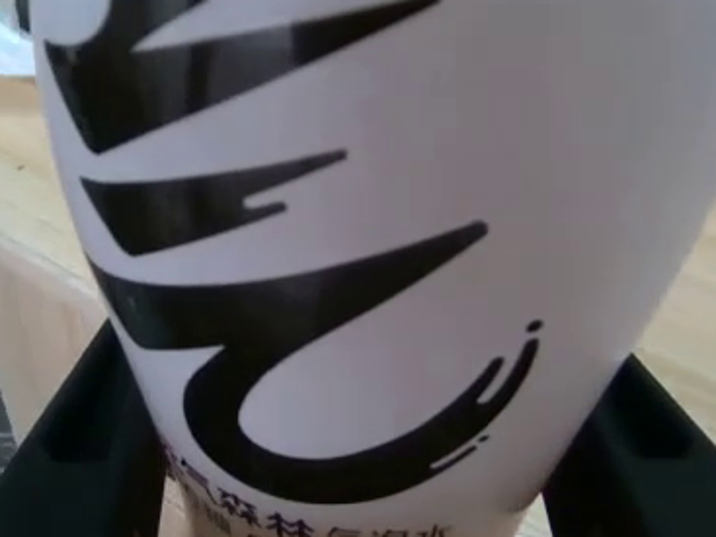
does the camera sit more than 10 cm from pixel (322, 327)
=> no
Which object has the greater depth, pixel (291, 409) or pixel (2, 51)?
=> pixel (2, 51)
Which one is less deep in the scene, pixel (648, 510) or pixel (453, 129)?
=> pixel (453, 129)
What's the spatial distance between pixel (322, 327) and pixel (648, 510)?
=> 4.5 cm
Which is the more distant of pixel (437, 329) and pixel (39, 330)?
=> pixel (39, 330)
